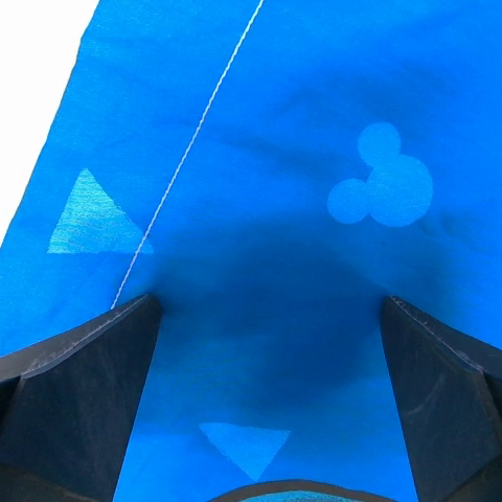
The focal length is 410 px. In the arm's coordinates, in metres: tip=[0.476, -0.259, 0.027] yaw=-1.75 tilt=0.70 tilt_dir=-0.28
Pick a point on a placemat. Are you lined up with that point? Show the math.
Placemat: at (268, 293)
Where the gripper would land if it went straight down: (269, 304)
Offset right in the image ≈ -0.001 m
Offset up in the image ≈ 0.005 m
Image right, in the arm's axes = (cos(yaw), sin(yaw)) = (cos(-1.75), sin(-1.75)) = (-0.178, -0.984)
Image up, in the arm's axes = (-sin(yaw), cos(yaw)) = (0.984, -0.178)
Move = offset right * image right + offset up * image up = -0.001 * (-0.178, -0.984) + 0.005 * (0.984, -0.178) = (0.005, 0.000) m
Goal = tip + move = (0.476, -0.259) + (0.005, 0.000) = (0.481, -0.259) m
Length of the move = sqrt(0.005^2 + 0.000^2) = 0.005 m
Lined up (within 0.02 m)? 0.005 < 0.02, so yes
